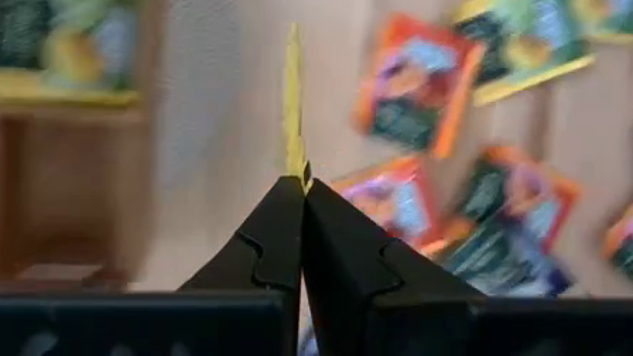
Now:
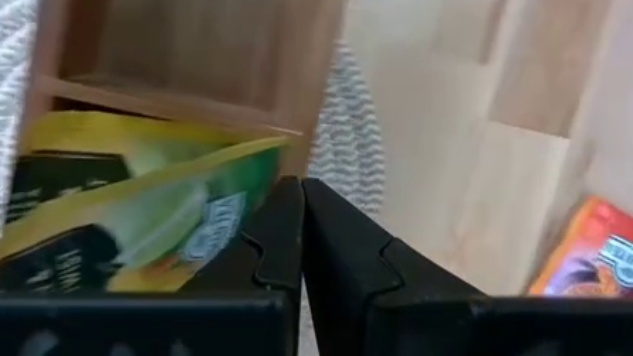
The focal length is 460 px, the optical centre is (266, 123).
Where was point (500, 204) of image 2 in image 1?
[330, 30]
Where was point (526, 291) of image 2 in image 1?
[361, 91]
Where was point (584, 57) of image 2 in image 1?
out of view
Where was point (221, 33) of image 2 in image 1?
out of view
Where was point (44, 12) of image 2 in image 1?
out of view
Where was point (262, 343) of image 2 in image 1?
on the gripper
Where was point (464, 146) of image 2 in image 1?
out of view
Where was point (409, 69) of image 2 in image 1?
out of view
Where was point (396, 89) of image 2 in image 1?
out of view
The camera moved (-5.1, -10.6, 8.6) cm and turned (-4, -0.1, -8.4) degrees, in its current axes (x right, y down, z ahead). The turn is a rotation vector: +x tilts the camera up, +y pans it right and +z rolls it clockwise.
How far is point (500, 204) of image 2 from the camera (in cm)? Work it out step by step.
Same point in image 1: (330, 30)
Lens distortion: small
Corrected for the turn = (330, 30) rotated by (4, 0.1, 8.4) degrees = (347, 7)
Shift in y = 7 − 204 = -197 px
Pixels from centre = 7 − 123 = -116 px
Depth = (focal length × move down − pixels from centre × move ahead) / shift = (460 × (-10.6) − (-116) × 8.6) / (-197) = (-4876 − (-997.6)) / (-197) = -3878.4 / (-197) = 19.7 cm
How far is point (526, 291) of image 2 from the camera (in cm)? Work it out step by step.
Same point in image 1: (361, 91)
Lens distortion: small
Corrected for the turn = (361, 91) rotated by (4, 0.1, 8.4) degrees = (368, 73)
Shift in y = 73 − 291 = -218 px
Pixels from centre = 73 − 123 = -50 px
Depth = (focal length × move down − pixels from centre × move ahead) / shift = (460 × (-10.6) − (-50) × 8.6) / (-218) = (-4876 − (-430)) / (-218) = -4446 / (-218) = 20.4 cm
